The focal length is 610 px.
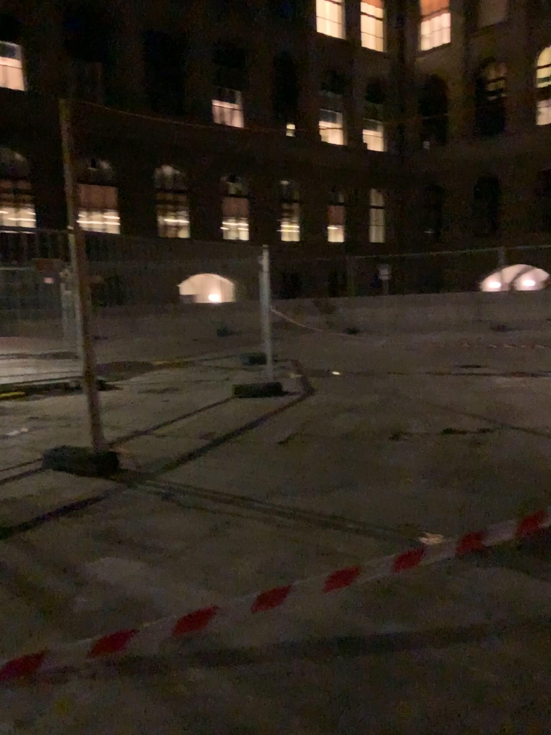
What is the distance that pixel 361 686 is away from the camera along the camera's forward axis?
7.09 feet

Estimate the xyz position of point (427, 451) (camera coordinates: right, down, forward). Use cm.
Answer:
(124, 74, 495)

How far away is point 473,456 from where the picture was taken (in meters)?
4.74

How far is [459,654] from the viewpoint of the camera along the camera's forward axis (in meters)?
2.32

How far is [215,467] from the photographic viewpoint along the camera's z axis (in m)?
4.88

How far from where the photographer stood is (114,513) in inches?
156

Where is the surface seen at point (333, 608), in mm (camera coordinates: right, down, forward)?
(260, 1105, 2711)

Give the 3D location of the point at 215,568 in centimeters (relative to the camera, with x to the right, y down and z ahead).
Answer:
(-30, 108, 315)

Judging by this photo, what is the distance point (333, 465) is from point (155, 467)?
4.66 ft

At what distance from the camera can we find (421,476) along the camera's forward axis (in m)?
4.37

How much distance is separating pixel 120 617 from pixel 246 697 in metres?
0.83

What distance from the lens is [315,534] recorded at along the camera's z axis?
140 inches

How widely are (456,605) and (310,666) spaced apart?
78cm

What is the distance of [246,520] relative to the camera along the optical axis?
3.81 metres

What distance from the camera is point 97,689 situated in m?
2.23

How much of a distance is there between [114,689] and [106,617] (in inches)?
20.7

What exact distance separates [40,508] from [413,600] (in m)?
2.56
